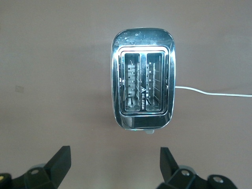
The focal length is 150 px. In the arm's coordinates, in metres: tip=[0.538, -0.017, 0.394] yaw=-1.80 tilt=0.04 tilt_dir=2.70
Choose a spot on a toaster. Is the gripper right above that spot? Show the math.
Toaster: at (142, 77)
Where the gripper would land: (122, 105)
Offset right in the picture: about 0.048 m
Offset up in the picture: about 0.067 m
Picture right, in the arm's axes = (cos(yaw), sin(yaw)) = (cos(-1.80), sin(-1.80)) = (-0.227, -0.974)
Picture up, in the arm's axes = (-sin(yaw), cos(yaw)) = (0.974, -0.227)
Move = offset right * picture right + offset up * picture up = 0.048 * (-0.227, -0.974) + 0.067 * (0.974, -0.227) = (0.054, -0.062) m
Goal = tip + move = (0.538, -0.017) + (0.054, -0.062) = (0.592, -0.079) m
Distance to move = sqrt(0.054^2 + (-0.062)^2) = 0.082 m
Lined up (within 0.02 m)? 0.082 >= 0.02, so no
